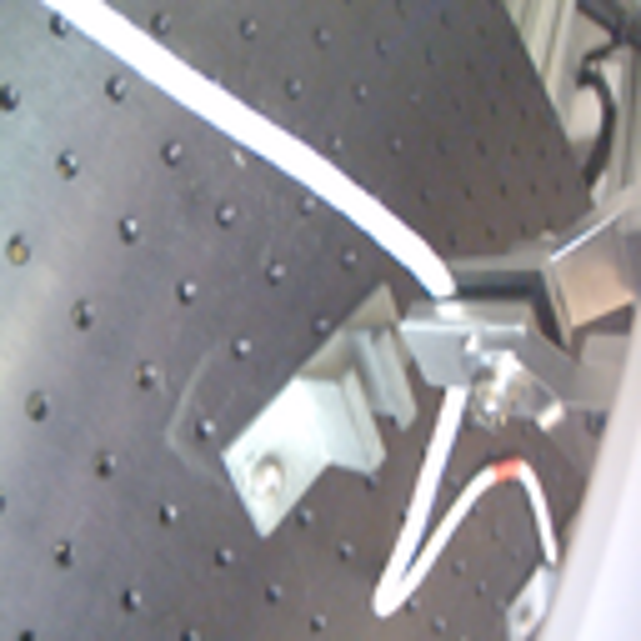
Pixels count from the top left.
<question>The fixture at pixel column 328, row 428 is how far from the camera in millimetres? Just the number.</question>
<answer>193</answer>
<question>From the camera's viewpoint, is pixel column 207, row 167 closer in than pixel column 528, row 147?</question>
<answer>yes</answer>
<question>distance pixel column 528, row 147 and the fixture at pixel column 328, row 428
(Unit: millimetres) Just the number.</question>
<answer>202</answer>
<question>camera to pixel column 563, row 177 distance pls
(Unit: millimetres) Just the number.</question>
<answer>333</answer>
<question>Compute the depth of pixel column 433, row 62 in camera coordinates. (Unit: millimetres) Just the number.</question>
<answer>253</answer>
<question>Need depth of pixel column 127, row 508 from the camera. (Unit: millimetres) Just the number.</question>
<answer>158</answer>
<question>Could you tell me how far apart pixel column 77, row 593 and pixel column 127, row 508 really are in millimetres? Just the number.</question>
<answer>26</answer>
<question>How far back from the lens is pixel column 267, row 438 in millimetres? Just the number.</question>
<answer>187</answer>
